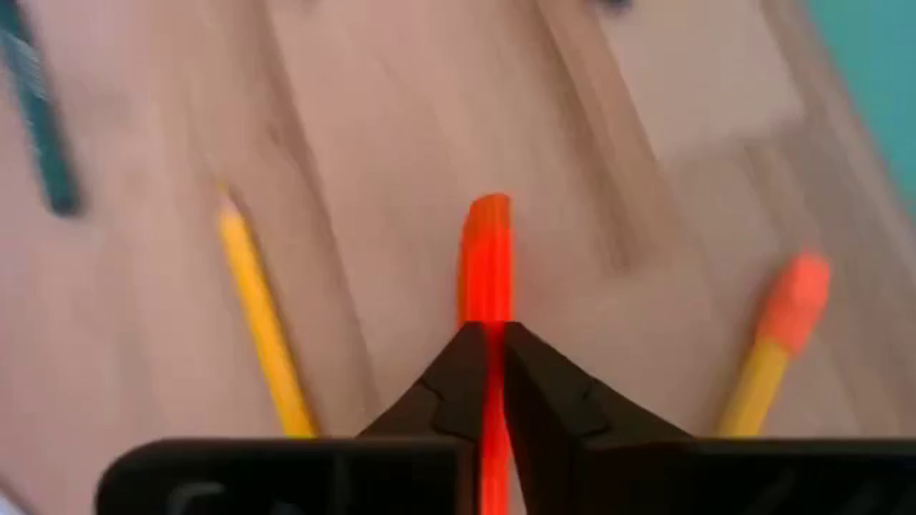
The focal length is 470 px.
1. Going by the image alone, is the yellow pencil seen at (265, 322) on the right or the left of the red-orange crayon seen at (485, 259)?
Left.
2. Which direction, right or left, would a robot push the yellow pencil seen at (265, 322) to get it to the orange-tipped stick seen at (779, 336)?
Right.
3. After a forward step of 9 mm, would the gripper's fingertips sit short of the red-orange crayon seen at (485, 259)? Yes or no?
Yes.
